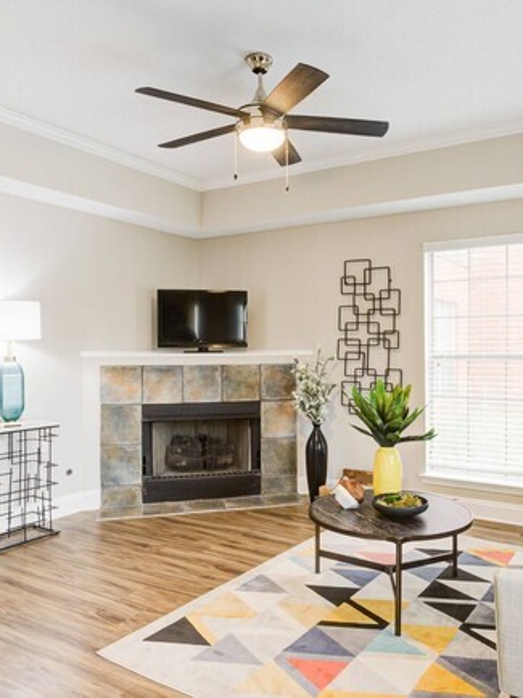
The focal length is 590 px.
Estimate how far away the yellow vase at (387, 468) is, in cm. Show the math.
Opposite edges: (386, 446), (388, 494)
Real size ≈ 26.4 cm
Apparent size = sqrt((388 - 386)^2 + (494 - 446)^2) = 48 px
Distance from the camera = focal length * real size / apparent size = 590 * 26.4 / 48 = 324.5 cm
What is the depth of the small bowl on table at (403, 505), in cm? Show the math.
Opposite edges: (374, 509), (428, 503)
Real size ≈ 27.9 cm
Apparent size = sqrt((428 - 374)^2 + (509 - 503)^2) = 54 px
Distance from the camera = focal length * real size / apparent size = 590 * 27.9 / 54 = 304.8 cm
